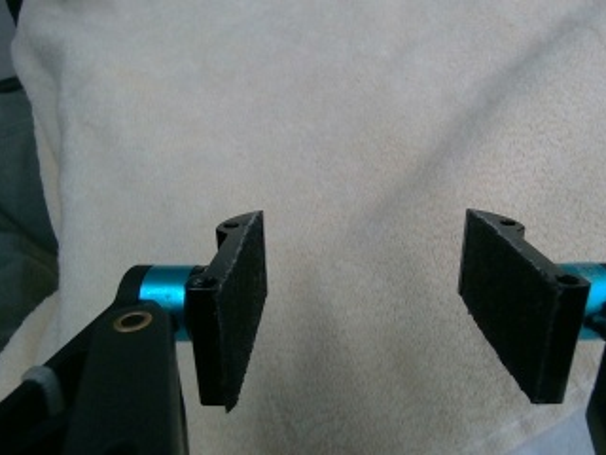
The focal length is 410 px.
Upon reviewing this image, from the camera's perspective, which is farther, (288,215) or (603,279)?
(288,215)

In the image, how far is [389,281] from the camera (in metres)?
0.137

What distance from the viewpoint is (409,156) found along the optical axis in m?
0.165

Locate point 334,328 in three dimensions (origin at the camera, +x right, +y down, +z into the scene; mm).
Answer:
(10, 32, 130)

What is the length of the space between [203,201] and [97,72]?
115mm

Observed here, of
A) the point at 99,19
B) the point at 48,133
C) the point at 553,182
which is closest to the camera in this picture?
the point at 553,182

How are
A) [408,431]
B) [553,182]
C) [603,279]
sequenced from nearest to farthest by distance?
[603,279], [408,431], [553,182]

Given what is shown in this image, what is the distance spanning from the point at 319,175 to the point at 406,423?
0.094 metres

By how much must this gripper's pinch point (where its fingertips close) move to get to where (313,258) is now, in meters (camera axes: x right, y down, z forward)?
(-0.010, 0.005, 0.033)

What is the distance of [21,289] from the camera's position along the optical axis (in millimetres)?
241

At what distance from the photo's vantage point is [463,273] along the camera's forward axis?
10.1 centimetres

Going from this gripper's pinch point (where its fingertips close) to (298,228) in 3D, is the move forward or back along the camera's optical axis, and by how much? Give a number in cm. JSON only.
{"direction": "forward", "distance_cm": 4.1}

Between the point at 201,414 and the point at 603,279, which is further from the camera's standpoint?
the point at 201,414

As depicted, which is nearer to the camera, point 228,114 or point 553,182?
point 553,182

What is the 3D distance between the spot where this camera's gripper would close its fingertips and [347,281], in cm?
2.9

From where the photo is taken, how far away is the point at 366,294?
0.443 feet

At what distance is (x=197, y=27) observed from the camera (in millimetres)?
237

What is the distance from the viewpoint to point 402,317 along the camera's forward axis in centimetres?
12.9

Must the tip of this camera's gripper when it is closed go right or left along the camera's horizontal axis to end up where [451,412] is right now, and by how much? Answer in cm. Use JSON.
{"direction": "right", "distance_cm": 2.8}

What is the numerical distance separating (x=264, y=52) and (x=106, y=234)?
0.121 meters

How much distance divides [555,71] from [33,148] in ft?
1.110

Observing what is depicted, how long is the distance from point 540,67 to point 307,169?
0.391 feet

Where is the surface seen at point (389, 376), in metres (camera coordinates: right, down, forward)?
(0.025, 0.044, 0.120)

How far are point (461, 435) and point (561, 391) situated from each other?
48 millimetres

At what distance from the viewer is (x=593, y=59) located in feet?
0.597

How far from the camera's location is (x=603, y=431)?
0.203ft

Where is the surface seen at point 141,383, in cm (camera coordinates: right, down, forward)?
(-2.1, 2.0, 5.3)
